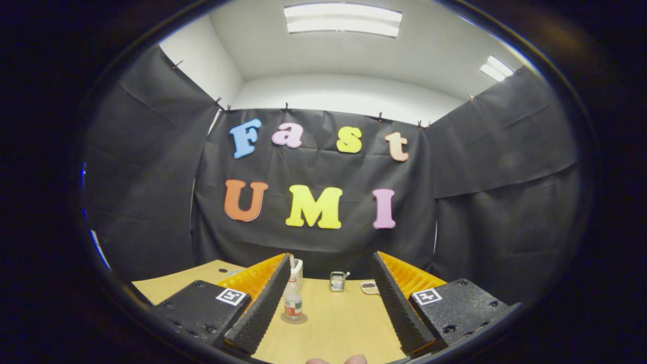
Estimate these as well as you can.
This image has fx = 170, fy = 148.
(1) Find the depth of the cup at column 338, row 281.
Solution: 0.694 metres
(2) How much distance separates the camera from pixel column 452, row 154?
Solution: 0.948 metres
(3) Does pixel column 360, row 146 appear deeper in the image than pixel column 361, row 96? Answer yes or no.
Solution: no
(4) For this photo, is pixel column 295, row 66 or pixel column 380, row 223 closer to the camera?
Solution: pixel column 380, row 223
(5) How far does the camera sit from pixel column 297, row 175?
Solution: 1.133 metres
